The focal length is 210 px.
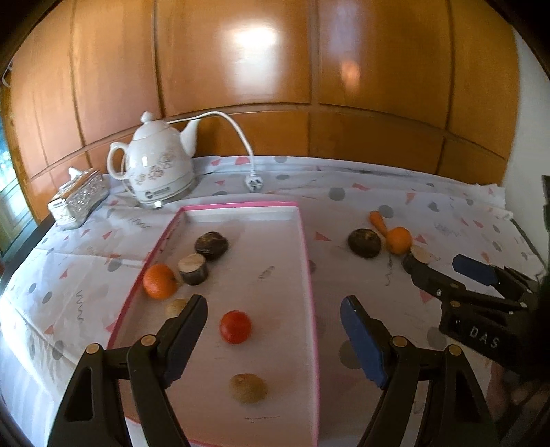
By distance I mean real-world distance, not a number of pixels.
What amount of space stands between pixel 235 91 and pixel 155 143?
0.221 m

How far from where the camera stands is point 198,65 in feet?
1.149

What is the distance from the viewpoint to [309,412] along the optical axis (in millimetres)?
125

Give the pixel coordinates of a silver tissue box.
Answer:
(77, 199)

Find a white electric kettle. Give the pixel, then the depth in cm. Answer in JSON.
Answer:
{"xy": [157, 172], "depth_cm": 35.1}

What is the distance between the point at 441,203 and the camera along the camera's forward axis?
1.174 feet

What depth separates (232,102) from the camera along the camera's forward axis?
0.415 meters

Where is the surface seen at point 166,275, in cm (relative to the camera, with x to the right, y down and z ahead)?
(-11.4, 3.8, 20.5)

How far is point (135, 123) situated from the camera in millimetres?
441

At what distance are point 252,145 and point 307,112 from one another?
15.7 cm

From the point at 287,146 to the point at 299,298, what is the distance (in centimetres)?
39.4

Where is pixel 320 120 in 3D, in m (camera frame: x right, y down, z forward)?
(0.113, -0.283, 0.436)

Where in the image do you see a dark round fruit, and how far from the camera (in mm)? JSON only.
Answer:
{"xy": [211, 245], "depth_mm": 252}

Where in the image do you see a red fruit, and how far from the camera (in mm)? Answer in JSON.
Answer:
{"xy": [235, 326], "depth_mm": 170}

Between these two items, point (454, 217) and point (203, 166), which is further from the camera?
point (203, 166)

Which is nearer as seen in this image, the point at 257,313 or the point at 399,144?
the point at 257,313

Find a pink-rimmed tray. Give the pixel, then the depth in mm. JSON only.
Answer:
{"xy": [303, 261], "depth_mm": 233}

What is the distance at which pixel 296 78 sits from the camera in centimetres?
37.0

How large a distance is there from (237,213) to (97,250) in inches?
11.04

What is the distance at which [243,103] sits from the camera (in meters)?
0.417

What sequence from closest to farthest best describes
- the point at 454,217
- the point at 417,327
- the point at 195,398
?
the point at 195,398
the point at 417,327
the point at 454,217

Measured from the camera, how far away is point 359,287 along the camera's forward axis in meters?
0.227
